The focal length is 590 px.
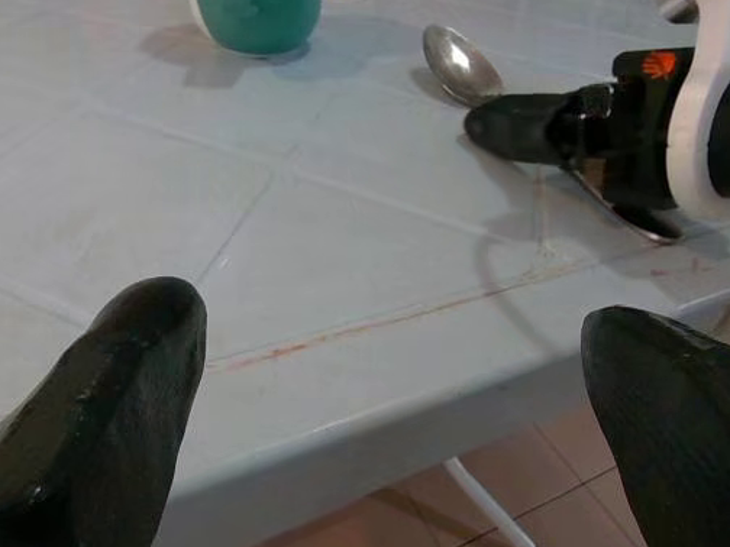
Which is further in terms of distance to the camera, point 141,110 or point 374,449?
point 141,110

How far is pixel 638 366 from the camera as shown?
0.084 metres

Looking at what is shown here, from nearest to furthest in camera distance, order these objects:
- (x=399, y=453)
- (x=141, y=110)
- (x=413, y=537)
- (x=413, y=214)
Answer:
1. (x=399, y=453)
2. (x=413, y=214)
3. (x=141, y=110)
4. (x=413, y=537)

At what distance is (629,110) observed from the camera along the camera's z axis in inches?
8.79

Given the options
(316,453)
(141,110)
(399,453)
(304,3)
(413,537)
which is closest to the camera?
(316,453)

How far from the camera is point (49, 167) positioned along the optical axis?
0.774ft

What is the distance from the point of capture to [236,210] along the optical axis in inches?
8.91

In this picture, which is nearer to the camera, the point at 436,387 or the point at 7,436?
the point at 7,436

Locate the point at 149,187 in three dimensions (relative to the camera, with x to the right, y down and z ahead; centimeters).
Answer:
(-8.5, -3.4, 23.2)

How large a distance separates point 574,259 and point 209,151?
0.524 feet

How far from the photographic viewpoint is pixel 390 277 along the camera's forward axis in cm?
20.7

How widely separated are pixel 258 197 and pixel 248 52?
0.144 meters

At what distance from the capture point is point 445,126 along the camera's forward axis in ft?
0.996

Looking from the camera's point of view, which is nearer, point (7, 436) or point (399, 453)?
point (7, 436)

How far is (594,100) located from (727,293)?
3.50 inches

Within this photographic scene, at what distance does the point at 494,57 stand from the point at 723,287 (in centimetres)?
23.1

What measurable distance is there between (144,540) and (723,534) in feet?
0.228

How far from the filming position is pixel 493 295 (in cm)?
20.6

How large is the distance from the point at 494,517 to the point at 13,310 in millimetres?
865

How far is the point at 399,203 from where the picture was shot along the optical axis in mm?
244

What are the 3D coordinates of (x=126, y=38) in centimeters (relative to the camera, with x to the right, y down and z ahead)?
(-14.3, -14.1, 35.0)

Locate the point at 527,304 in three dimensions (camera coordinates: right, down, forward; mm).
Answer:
(56, 11, 205)

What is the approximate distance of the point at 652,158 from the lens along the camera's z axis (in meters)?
0.223
